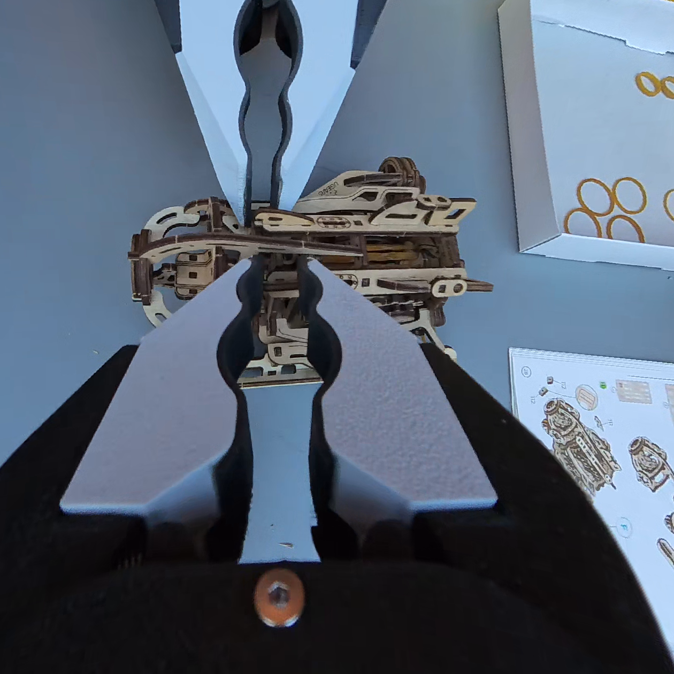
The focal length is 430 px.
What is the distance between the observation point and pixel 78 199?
202 mm

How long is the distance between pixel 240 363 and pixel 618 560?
7.5cm

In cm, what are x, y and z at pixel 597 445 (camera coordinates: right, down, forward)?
(14.6, 5.9, 27.6)

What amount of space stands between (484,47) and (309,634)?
0.358 metres

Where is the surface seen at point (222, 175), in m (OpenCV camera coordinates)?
(-0.045, -0.063, 0.155)

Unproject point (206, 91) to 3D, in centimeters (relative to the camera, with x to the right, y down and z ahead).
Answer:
(-4.7, -8.7, 13.9)

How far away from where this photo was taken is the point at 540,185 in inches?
10.44

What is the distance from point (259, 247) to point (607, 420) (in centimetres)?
24.2

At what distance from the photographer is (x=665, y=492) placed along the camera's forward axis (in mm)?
281

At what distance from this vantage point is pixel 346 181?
20.6cm

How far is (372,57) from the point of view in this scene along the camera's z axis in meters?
0.269

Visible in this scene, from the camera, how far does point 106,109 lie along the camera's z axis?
21.1cm

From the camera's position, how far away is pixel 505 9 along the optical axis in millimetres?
297

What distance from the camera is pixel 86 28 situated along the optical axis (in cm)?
21.1

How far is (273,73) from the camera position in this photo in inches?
9.65
